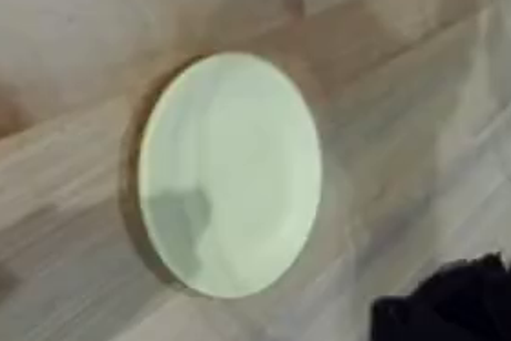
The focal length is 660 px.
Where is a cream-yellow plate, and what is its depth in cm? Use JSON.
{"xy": [232, 157], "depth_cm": 31.7}
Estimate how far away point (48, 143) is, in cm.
24.5
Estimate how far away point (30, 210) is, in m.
0.241
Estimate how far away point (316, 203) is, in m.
0.363
